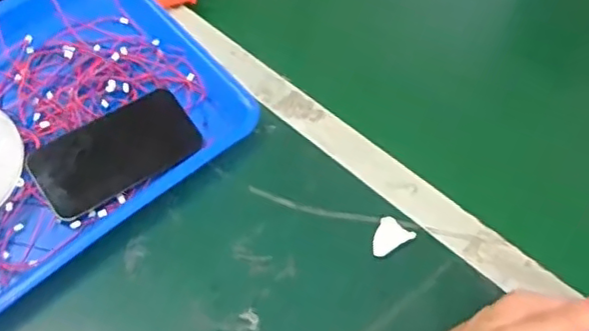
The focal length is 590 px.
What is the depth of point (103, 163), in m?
0.52
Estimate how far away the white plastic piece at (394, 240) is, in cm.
47.7
